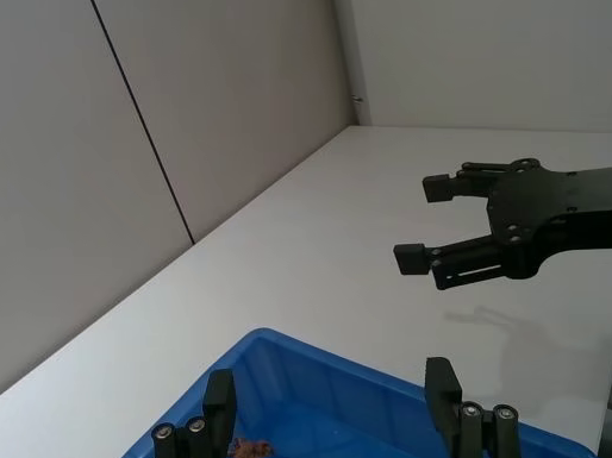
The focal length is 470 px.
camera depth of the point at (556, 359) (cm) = 36.4
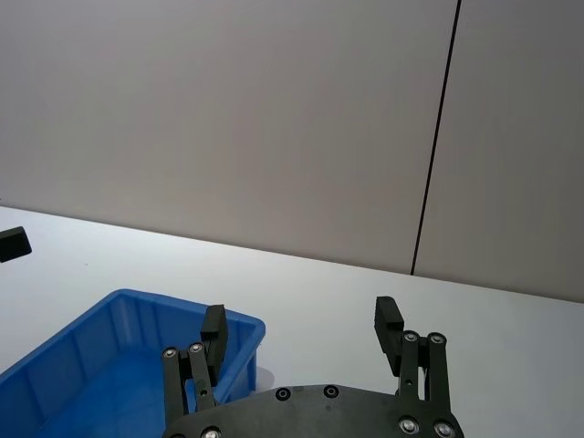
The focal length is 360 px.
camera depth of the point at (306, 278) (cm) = 54.6
